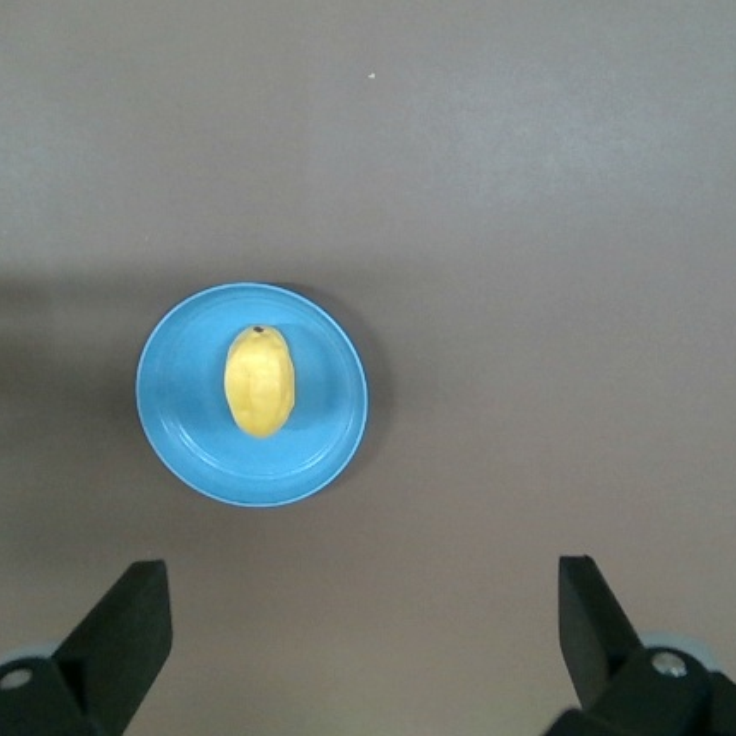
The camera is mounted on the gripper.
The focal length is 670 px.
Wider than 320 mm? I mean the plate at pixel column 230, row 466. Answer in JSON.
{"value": false}
